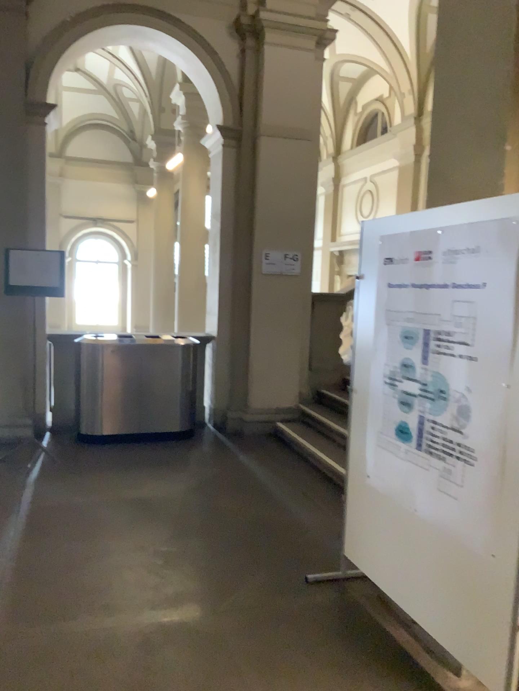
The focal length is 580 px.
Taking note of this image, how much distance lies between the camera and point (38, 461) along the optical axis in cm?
480

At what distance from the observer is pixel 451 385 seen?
2314 mm

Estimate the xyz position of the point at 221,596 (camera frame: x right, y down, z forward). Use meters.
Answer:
(-0.20, 1.28, 2.92)

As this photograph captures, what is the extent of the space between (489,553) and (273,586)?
4.31 feet

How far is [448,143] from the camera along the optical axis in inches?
103

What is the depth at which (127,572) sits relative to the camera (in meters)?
3.13

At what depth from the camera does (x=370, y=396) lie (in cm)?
296

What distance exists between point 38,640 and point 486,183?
2.72 meters

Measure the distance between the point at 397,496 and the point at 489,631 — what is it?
0.70 m

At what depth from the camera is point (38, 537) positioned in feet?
11.5

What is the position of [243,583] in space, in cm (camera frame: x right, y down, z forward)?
(-9, 127, 306)

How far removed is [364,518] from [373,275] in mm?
1252

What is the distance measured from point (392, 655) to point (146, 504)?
81.8 inches

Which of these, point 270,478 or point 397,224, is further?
point 270,478

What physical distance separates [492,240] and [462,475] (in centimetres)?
90

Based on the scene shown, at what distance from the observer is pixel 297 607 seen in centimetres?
285

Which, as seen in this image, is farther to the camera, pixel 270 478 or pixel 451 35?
pixel 270 478

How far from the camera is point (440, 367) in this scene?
2381mm

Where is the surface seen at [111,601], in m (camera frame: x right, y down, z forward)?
(-0.73, 1.27, 2.84)

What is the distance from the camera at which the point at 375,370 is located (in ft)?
9.51
